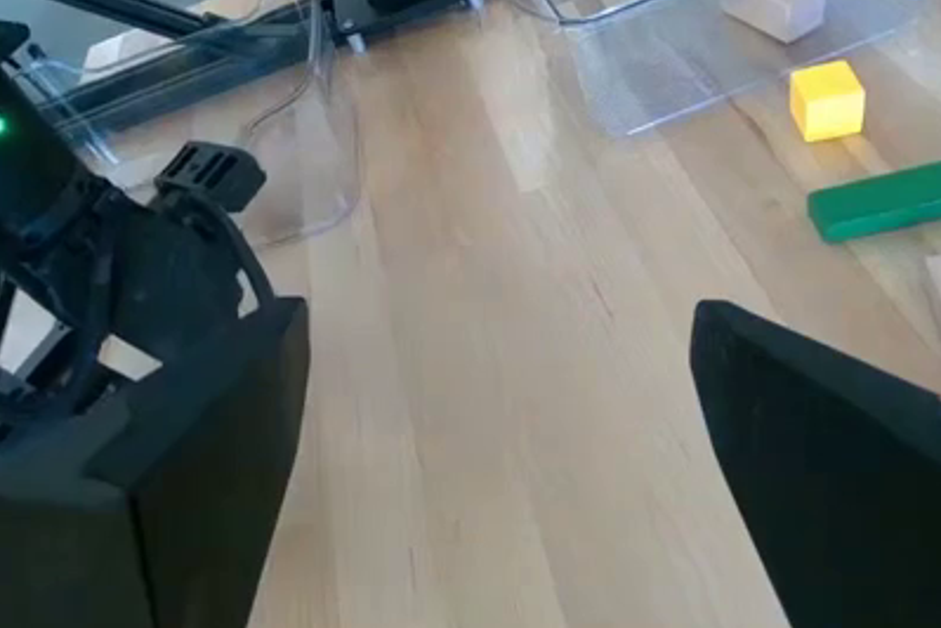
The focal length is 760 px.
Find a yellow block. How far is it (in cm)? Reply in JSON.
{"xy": [828, 97], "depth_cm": 41.2}
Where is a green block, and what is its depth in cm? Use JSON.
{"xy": [869, 206], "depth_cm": 37.3}
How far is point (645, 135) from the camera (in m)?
0.471
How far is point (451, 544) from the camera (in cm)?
33.2
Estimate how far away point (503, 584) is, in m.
0.314
